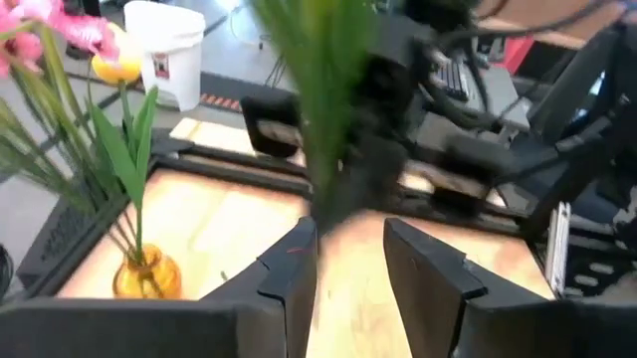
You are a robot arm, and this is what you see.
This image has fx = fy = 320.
The gripper-frame vertical offset from the gripper line to the yellow bud at (122, 70) comes out to 5.2 centimetres up.
The yellow bud at (122, 70) is positioned to the gripper's left.
The estimated depth of the yellow bud at (122, 70) from the camera is 25.2 centimetres.
